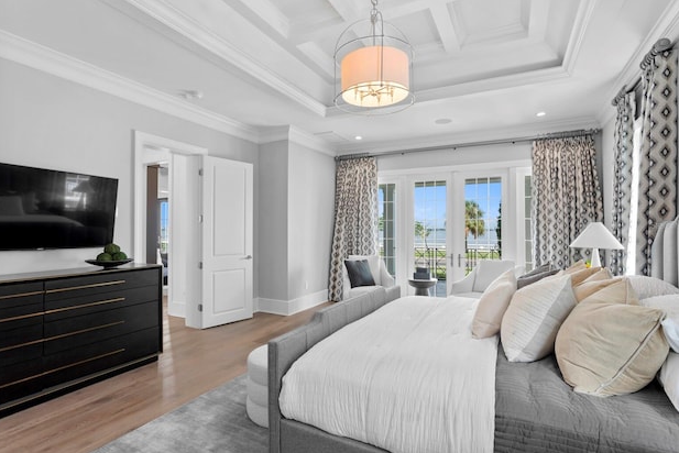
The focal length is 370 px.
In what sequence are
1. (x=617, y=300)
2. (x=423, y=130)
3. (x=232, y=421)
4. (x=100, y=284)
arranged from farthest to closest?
(x=423, y=130), (x=100, y=284), (x=232, y=421), (x=617, y=300)

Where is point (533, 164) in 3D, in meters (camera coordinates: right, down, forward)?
(2.58, -0.83, 4.86)

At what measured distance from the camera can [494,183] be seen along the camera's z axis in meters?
5.30

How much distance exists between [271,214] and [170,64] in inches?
100.0

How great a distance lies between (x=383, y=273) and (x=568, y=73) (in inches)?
124

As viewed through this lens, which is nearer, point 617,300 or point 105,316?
point 617,300

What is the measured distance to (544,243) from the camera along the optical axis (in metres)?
4.73

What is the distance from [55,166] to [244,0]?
2087mm

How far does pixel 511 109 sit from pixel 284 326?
12.5ft

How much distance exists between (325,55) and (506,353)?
3.24 meters

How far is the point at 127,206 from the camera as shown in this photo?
3649 millimetres

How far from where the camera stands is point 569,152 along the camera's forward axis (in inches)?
182

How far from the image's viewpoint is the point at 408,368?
157 cm

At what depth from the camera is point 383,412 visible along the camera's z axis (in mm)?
1480

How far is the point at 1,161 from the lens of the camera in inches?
108

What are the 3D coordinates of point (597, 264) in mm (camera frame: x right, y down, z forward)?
(2407, 355, 3416)

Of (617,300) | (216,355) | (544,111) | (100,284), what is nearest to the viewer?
(617,300)

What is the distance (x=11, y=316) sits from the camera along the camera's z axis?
2408 millimetres

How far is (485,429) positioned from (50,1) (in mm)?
3368

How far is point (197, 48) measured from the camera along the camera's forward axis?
286cm

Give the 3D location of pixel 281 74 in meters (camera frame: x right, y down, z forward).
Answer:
(-0.59, -1.54, 3.69)

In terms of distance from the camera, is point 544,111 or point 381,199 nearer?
point 544,111

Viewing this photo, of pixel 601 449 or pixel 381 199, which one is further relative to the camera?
pixel 381 199
